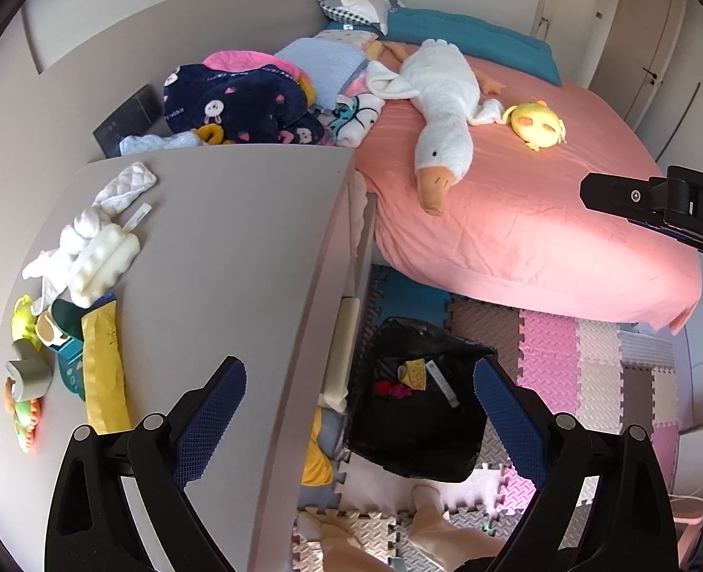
Question: Quick sanity check: the foam floor mats at column 597, row 363 more than 0.4m out from the camera? (yes/no)
Answer: yes

Question: From the camera's point of view, is the yellow plush at column 538, row 122 or the point at column 591, row 340 farther away?
Answer: the point at column 591, row 340

Question: how far away is the black bag at column 414, row 425 from the foam floor mats at column 597, row 363
I need it in meters.
Answer: ~0.822m

Question: Where along the depth axis is the plush goose at column 443, row 122, counting from the camera? I need it in meters.
Answer: ~0.608m

Question: camera distance: the black bag at column 414, row 425 less than the pink bed at column 526, row 222? (yes/no)
Answer: no

Question: Looking at this photo, what's the depth of the yellow wrapper at column 415, row 373? I need it in meters.
Answer: ~0.852m

Question: Estimate how far from the lens the point at column 565, row 376 is. I need it in meters.
Answer: ~0.836m

Question: Q: distance between the point at column 453, row 494 and the yellow wrapper at column 415, row 373? I need it in meters.
Answer: ~0.428m

